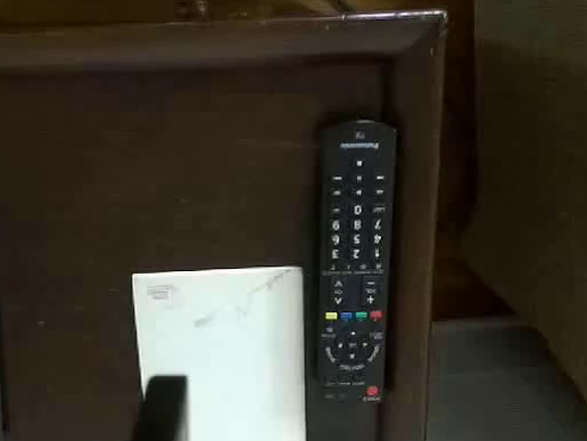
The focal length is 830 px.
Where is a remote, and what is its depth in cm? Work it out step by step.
Position in the image: (355, 145)
Opposite edges: (353, 401), (358, 120)
Span in pixels = sqrt((358 - 353)^2 + (401 - 120)^2) = 281 px
Real span ≈ 20.8 cm
Distance from the camera = focal length * real span / span in pixels = 830 * 20.8 / 281 = 61.4 cm
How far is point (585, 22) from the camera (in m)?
0.811
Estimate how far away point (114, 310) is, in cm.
61.6
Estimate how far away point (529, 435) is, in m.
0.987
